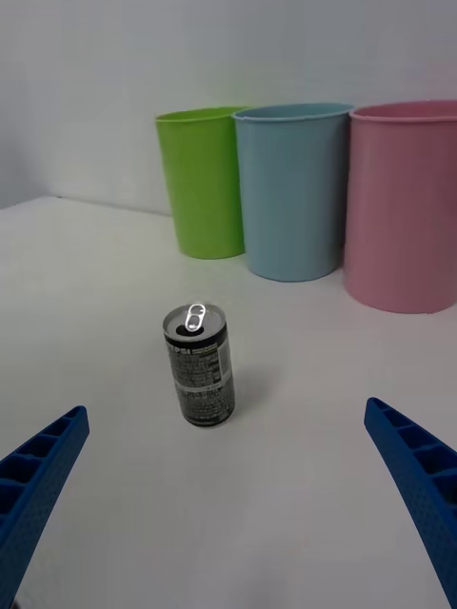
Longest visible extent of the can? Round it. Answer: 11 centimeters
What's the minimum gripper opening that fits around the can? Round it. Answer: 5 centimeters
